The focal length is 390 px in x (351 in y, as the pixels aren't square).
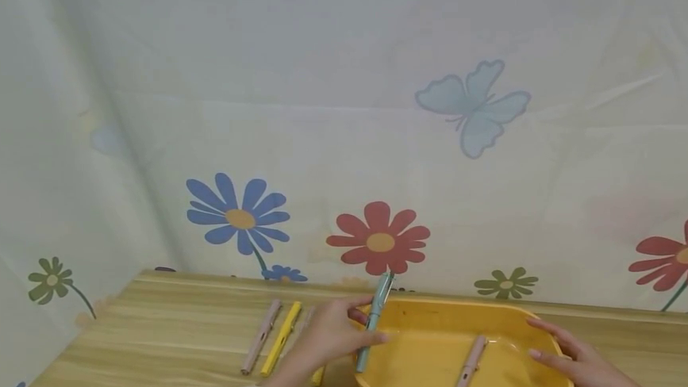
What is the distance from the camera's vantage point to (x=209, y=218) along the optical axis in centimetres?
58.6

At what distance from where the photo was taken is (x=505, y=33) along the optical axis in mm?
396

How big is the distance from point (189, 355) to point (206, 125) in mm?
332

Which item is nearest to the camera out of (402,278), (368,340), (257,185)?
(368,340)

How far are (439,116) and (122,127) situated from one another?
404 millimetres

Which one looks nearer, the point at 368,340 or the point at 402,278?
the point at 368,340

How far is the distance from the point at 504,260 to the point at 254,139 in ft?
1.31

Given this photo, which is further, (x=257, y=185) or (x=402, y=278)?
(x=402, y=278)

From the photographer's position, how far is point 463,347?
0.49 m

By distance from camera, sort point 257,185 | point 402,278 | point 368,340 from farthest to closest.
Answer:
1. point 402,278
2. point 257,185
3. point 368,340

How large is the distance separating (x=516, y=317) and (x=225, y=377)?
383 millimetres

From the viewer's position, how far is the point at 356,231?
1.840ft

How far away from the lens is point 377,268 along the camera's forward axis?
59.7 cm

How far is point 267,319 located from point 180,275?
0.23 metres

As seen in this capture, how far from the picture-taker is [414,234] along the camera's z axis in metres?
0.55

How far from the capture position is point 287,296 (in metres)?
0.61

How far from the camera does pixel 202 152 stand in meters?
0.52

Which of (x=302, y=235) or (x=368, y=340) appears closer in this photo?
(x=368, y=340)

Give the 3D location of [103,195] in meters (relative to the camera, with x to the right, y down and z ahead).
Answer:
(-0.346, 0.005, 0.585)

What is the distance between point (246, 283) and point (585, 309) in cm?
55.1

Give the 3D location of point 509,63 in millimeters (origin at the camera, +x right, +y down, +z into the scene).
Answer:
(173, -149, 413)

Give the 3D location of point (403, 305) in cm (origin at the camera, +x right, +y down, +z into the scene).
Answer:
(8.3, 17.2, 52.1)

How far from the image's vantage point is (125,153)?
0.56 meters
